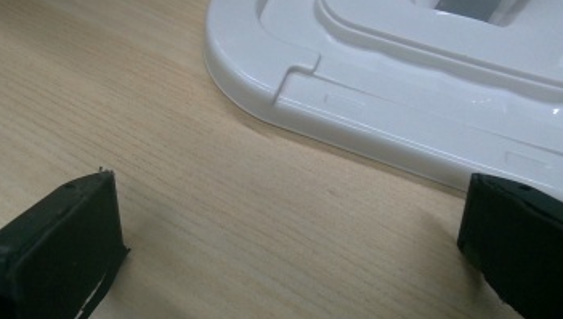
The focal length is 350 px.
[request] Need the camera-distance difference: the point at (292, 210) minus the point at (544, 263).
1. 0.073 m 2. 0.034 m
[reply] 2
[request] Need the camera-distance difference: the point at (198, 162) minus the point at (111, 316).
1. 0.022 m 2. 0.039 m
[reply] 1
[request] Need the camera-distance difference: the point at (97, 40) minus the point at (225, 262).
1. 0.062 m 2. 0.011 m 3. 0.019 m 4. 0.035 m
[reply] 4
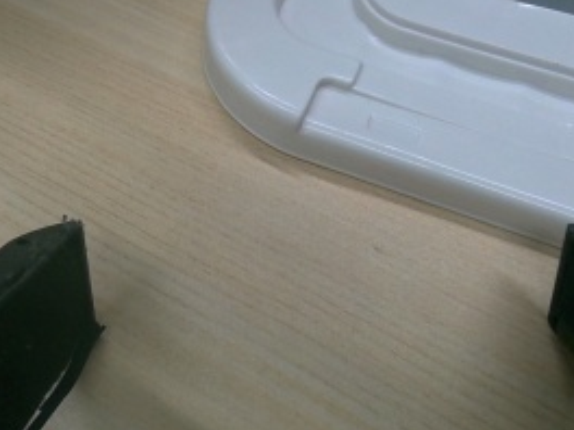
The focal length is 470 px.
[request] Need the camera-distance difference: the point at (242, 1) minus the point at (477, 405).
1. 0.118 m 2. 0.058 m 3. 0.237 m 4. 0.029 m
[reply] 4
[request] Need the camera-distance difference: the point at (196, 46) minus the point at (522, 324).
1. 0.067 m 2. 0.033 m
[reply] 2
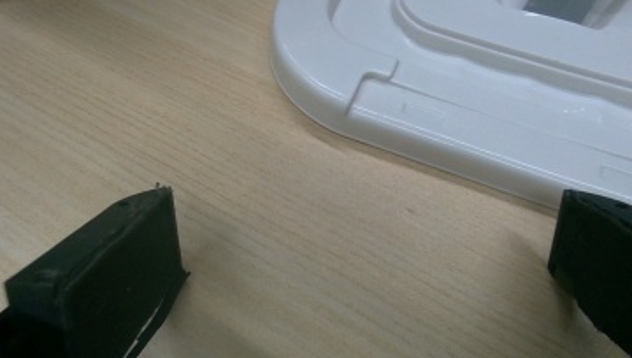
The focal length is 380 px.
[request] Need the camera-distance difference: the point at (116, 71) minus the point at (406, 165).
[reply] 0.020 m
